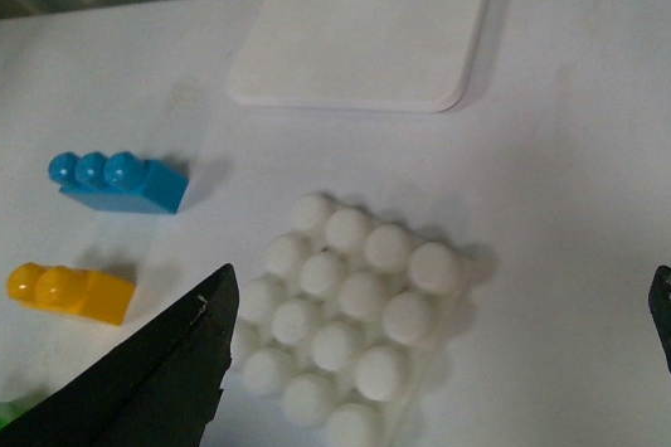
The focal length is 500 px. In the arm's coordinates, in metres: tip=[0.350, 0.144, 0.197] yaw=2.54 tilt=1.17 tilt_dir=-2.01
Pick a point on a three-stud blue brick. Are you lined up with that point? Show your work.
Three-stud blue brick: pixel (121, 184)
Where the gripper would land if it went straight down: (543, 423)
Error right in the image ≈ -0.289 m
Error up in the image ≈ 0.172 m
Image right, in the arm's axes = (cos(yaw), sin(yaw)) = (cos(2.54), sin(2.54)) = (-0.824, 0.566)
Image up, in the arm's axes = (-sin(yaw), cos(yaw)) = (-0.566, -0.824)
Move = error right · image right + error up · image up = -0.289 · (-0.824, 0.566) + 0.172 · (-0.566, -0.824) = (0.141, -0.305) m
Goal = tip + move = (0.350, 0.144) + (0.141, -0.305) = (0.491, -0.161) m
Distance to move = √(0.141² + (-0.305)²) = 0.336 m
Lined up (within 0.02 m)? 0.336 ≥ 0.02, so no
